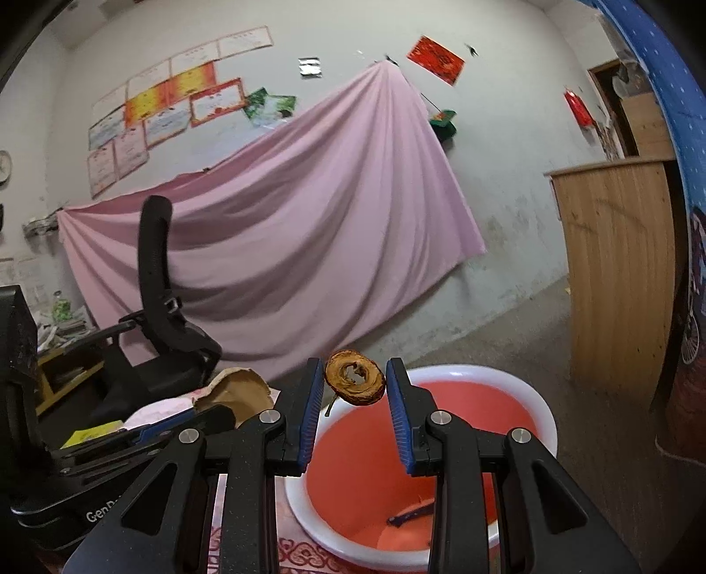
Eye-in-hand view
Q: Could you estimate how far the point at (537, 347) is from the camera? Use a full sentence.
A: The depth at the point at (537, 347) is 1014 millimetres.
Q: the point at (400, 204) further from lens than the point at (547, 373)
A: Yes
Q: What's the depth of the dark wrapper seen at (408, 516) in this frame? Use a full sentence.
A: The estimated depth of the dark wrapper seen at (408, 516) from the camera is 357 millimetres.
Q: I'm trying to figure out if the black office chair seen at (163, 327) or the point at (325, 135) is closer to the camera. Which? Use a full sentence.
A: When the black office chair seen at (163, 327) and the point at (325, 135) are compared by distance to the camera, the closer is the black office chair seen at (163, 327).
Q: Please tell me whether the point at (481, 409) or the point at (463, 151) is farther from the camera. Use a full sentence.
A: Of the pair the point at (481, 409) and the point at (463, 151), the one farther out is the point at (463, 151).
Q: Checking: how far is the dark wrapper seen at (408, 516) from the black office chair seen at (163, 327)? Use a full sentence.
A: The direct distance between the dark wrapper seen at (408, 516) and the black office chair seen at (163, 327) works out to 705 millimetres.
